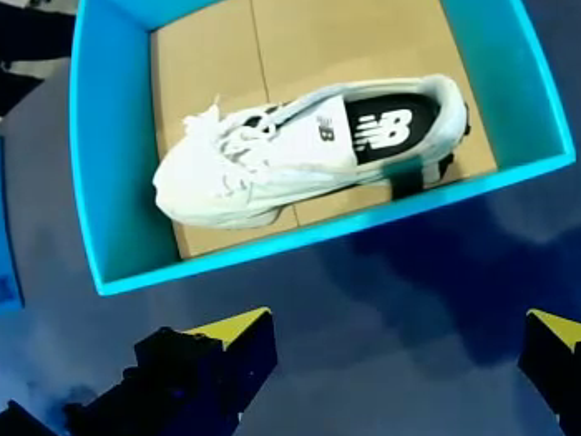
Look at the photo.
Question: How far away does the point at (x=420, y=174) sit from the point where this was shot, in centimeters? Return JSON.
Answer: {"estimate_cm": 32.0}

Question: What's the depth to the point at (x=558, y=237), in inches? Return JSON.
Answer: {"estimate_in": 11.5}

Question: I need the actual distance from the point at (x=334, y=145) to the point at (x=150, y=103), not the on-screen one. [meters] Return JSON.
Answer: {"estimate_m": 0.266}

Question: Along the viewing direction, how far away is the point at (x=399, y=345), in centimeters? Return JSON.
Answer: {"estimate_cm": 33.9}

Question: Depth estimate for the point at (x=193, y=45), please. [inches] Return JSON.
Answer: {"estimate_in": 14.7}

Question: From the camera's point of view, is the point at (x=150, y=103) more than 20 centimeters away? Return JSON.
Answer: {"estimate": true}

